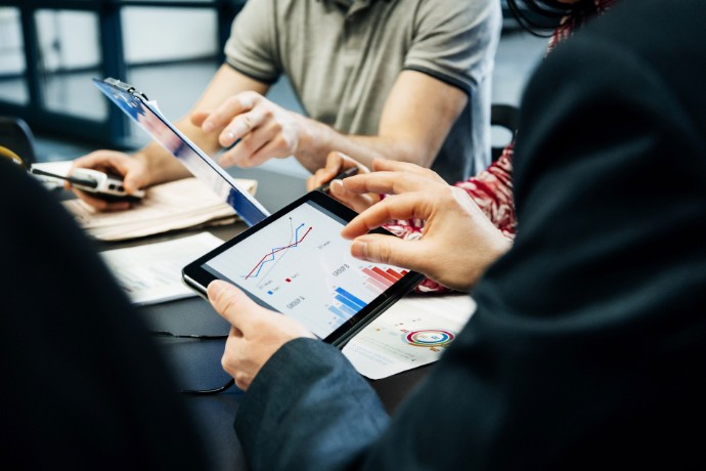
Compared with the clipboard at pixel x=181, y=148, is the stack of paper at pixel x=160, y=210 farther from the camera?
yep
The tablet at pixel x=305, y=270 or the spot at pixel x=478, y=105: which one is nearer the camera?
tablet at pixel x=305, y=270
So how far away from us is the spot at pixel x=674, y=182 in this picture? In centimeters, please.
81.2
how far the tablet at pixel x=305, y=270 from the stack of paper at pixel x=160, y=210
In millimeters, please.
511
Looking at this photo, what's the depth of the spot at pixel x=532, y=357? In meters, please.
0.835
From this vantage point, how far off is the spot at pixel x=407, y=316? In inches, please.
53.1
